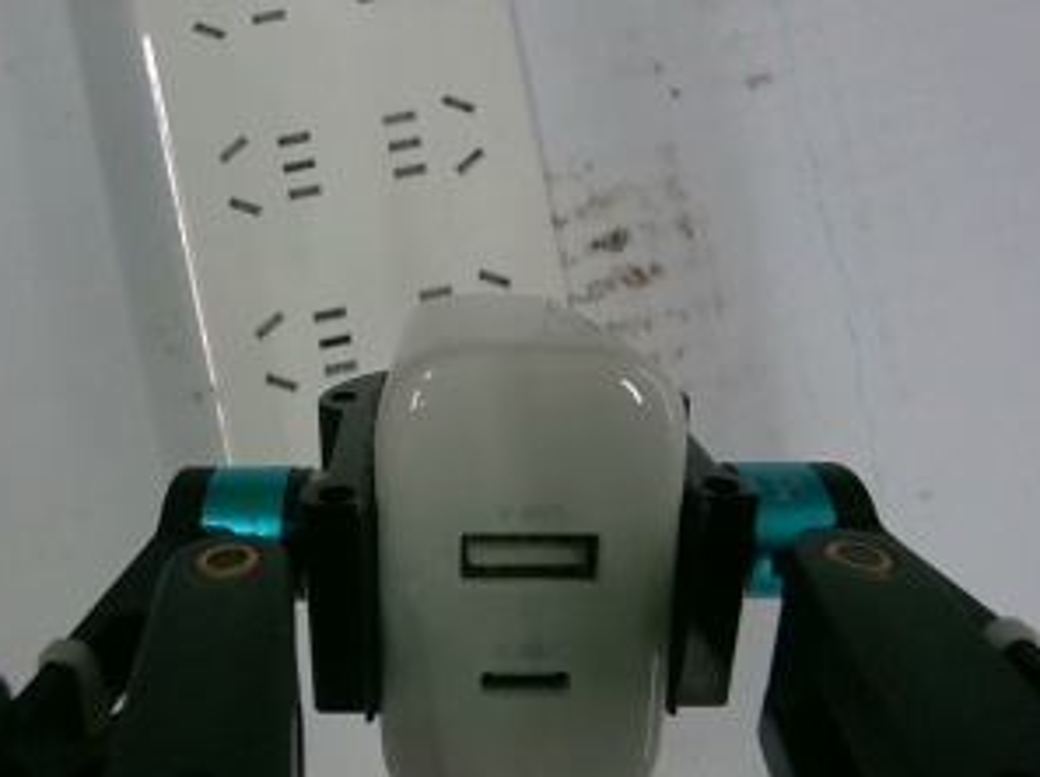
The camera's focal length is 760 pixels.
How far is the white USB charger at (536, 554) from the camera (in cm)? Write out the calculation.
Actual size: about 3.0 cm
Edge pixels: (379, 554), (674, 554)
Size in the image = 674 - 379 = 295 px
Depth = focal length * actual size / size in the image = 760 * 3.0 / 295 = 7.7 cm
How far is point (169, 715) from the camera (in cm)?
5.3
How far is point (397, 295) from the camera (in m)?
0.178
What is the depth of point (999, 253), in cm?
20.9
